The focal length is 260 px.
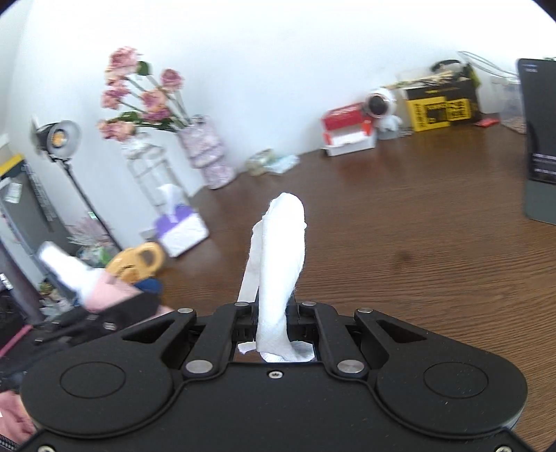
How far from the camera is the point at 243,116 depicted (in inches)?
29.86

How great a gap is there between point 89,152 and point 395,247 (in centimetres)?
156.4

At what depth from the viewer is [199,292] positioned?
0.395m

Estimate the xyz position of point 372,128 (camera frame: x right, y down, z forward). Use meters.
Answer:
(0.239, -0.245, 0.566)

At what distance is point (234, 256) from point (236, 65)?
22.76 inches

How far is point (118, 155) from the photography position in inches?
42.70

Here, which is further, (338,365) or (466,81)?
(466,81)

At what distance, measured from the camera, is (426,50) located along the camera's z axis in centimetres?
44.5

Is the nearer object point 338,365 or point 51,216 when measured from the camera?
point 338,365

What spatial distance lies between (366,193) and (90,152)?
1.459 m

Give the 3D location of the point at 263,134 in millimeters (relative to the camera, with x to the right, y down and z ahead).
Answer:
(-34, -294, 775)

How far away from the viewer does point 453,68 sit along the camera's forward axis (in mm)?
422

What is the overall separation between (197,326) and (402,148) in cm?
55.9

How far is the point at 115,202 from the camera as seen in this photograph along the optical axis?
133.1cm

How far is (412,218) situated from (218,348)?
0.325 meters

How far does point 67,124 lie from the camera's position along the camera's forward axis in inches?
32.23

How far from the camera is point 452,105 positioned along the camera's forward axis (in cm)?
44.9

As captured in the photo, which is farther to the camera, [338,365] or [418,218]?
[418,218]

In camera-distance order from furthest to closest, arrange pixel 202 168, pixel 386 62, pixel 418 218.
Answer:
pixel 202 168
pixel 386 62
pixel 418 218

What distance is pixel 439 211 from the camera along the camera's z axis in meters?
0.299

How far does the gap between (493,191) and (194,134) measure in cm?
76.8

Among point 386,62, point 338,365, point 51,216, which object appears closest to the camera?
point 338,365

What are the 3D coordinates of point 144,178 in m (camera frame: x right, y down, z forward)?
(-0.347, -0.134, 0.621)
